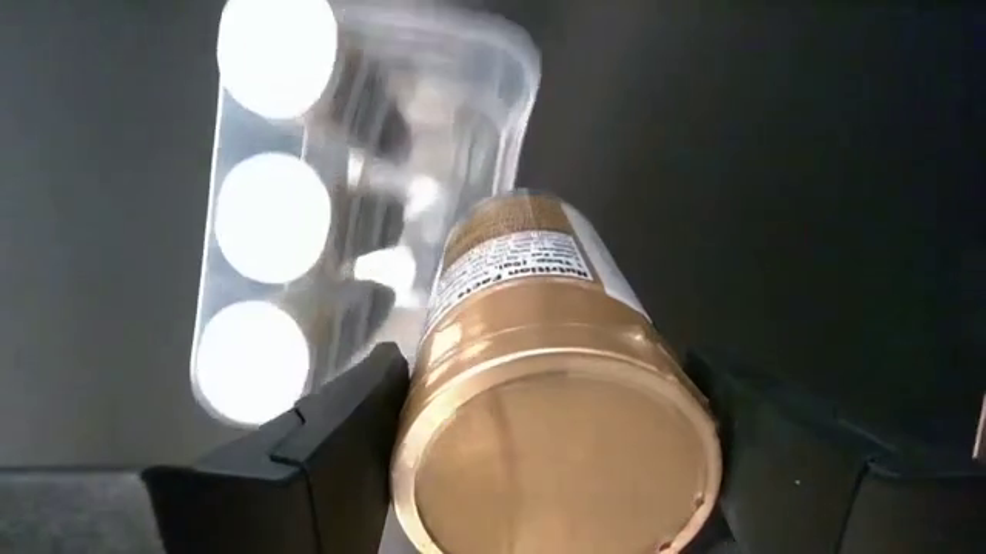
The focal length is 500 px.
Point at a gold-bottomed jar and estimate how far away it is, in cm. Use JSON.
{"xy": [560, 459], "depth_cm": 8.8}
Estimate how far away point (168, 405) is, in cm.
31.9
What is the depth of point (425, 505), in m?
0.09
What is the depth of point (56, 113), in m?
0.29
